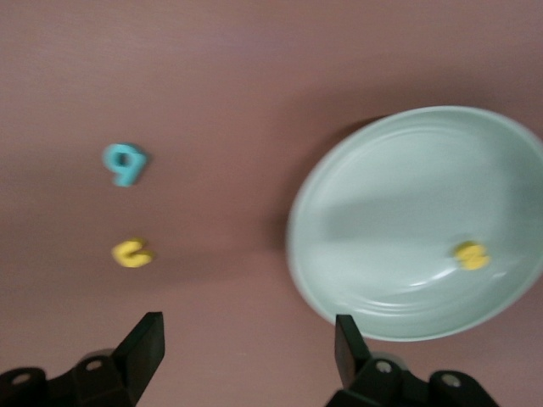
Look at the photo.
Prompt: Is the gripper going to be short of the pale green plate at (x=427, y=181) even after moving 50 millimetres in the direction it points? Answer in JSON.
Response: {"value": true}

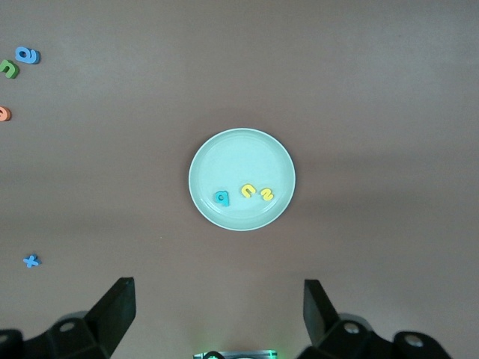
Prompt: Is the gripper going to be short of the blue plate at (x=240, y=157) even after moving 300 millimetres in the direction it points? Answer in JSON.
Response: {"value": true}

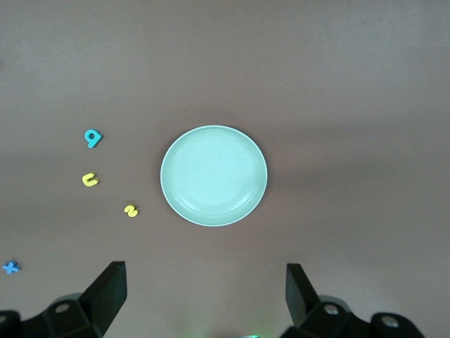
Prompt: Is the gripper going to be short of the pale green plate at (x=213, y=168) even after moving 200 millimetres in the direction it points? Answer in JSON.
Response: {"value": true}

